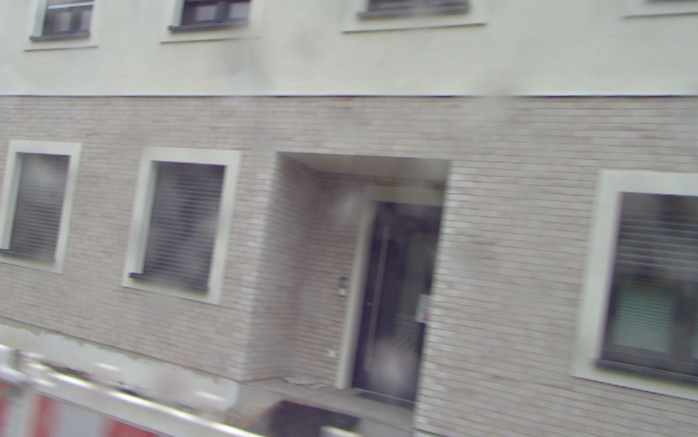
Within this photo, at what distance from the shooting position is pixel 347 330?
293 inches

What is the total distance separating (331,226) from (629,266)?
10.9 ft

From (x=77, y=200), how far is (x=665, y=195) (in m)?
6.47

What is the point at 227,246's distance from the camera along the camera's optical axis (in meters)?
7.00

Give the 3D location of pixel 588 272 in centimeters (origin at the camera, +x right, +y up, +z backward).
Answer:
(193, -43, -554)

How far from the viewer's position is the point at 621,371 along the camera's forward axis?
208 inches

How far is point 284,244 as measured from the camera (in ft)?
23.9

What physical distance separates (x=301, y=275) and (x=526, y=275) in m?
2.85

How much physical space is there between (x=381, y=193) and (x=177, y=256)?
2.46 m

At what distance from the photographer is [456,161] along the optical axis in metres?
6.14

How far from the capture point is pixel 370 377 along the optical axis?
745 centimetres

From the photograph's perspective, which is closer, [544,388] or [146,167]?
[544,388]

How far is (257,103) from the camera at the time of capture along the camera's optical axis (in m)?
7.13

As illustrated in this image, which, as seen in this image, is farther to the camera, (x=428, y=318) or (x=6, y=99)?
(x=6, y=99)

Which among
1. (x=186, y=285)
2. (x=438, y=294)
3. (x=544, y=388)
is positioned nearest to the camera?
(x=544, y=388)

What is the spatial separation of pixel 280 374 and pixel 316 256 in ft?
4.60

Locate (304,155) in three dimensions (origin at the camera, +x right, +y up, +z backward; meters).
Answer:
(-0.49, 0.63, -6.93)

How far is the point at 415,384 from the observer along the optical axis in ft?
23.8

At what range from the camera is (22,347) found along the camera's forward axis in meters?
8.15

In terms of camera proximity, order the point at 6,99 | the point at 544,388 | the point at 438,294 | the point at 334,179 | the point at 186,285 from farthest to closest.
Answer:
1. the point at 6,99
2. the point at 334,179
3. the point at 186,285
4. the point at 438,294
5. the point at 544,388

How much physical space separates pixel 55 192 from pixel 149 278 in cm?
214

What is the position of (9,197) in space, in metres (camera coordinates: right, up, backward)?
(-4.70, 0.29, -8.62)

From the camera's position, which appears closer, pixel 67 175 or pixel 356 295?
pixel 356 295
